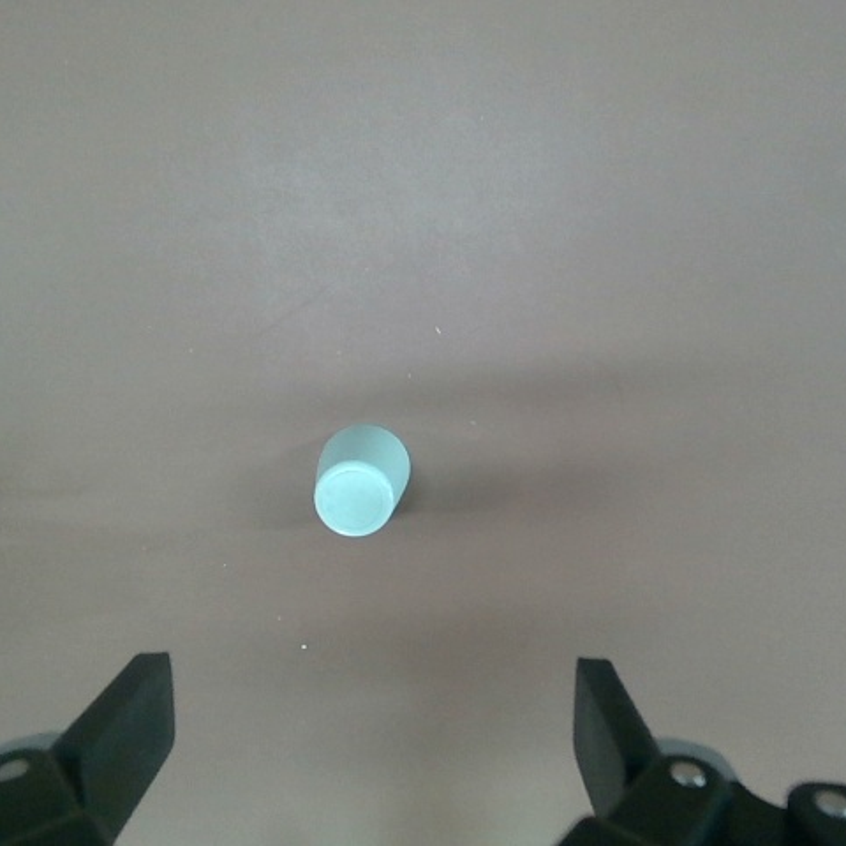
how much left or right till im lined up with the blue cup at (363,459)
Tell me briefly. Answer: 1.2 inches to the left.
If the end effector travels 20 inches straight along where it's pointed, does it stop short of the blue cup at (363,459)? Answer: no
